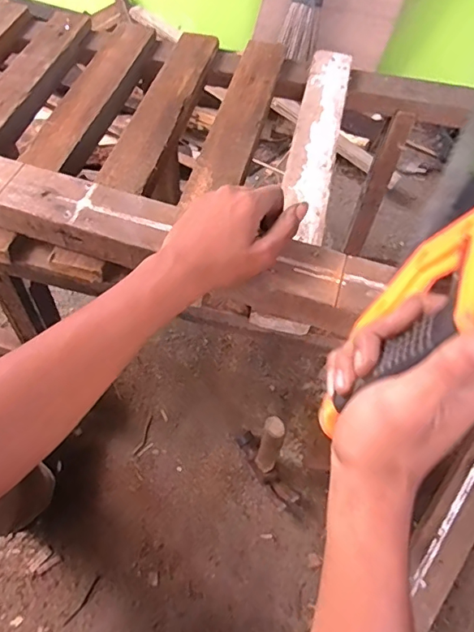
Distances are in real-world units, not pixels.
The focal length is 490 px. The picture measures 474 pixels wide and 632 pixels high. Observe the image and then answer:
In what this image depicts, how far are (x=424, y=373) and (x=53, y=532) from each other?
0.711m

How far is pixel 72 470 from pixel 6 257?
44.0cm

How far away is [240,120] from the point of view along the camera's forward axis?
61.2 cm

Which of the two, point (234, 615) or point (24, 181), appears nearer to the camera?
point (24, 181)

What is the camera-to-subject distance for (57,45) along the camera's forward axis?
26.31 inches

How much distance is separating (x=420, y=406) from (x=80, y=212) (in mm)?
345

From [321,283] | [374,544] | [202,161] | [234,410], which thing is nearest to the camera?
[374,544]

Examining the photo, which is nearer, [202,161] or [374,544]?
[374,544]

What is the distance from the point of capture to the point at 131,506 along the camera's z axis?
78.5 cm

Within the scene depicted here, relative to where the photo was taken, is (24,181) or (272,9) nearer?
(24,181)

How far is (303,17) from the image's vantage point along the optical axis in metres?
1.091

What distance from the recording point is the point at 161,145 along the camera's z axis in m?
0.571

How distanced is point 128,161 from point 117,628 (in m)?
0.639

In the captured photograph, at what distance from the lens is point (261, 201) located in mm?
404

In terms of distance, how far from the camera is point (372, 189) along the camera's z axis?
2.670ft

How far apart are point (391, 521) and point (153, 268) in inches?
9.16

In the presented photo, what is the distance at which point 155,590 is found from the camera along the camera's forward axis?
740 mm

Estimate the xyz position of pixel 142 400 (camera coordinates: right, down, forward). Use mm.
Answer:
(-169, 145, 866)

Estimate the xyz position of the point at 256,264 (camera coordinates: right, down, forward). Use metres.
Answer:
(0.014, -0.044, 0.407)

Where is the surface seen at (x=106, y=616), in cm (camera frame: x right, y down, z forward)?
(-18.8, 42.1, 72.5)

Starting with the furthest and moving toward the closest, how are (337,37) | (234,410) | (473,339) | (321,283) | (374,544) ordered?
(337,37)
(234,410)
(321,283)
(374,544)
(473,339)

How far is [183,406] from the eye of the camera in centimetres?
87.0

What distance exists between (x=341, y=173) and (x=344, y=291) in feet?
2.690
